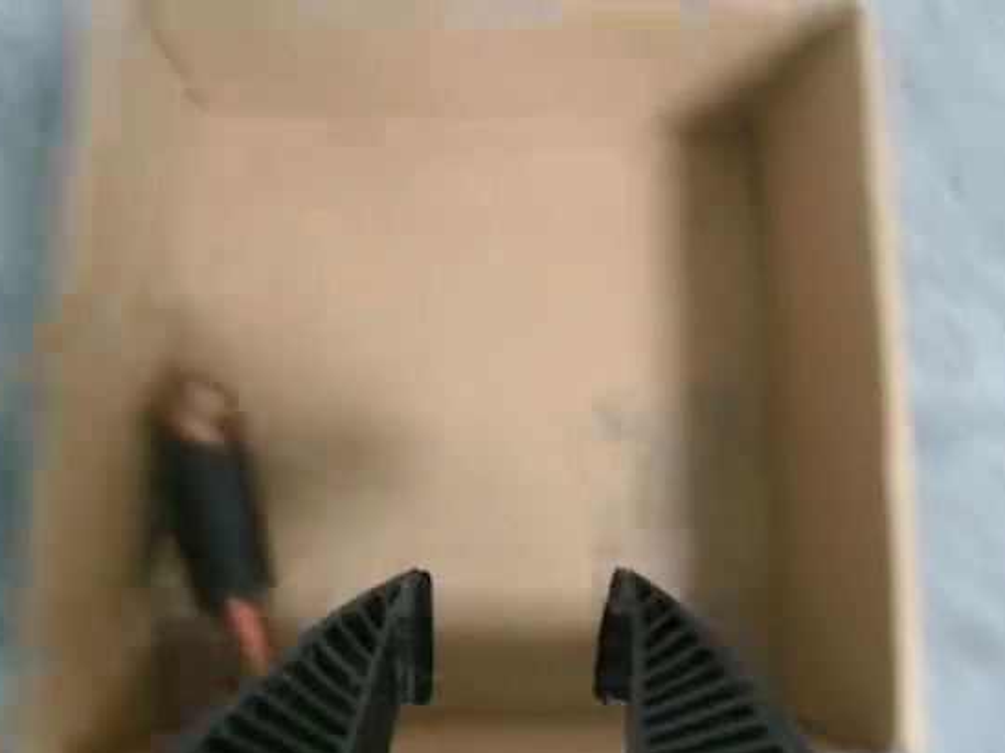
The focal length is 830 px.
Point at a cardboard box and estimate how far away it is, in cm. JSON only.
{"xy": [537, 294], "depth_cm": 20.1}
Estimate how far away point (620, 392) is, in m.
0.198
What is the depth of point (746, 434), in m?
0.196
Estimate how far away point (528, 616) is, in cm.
18.8
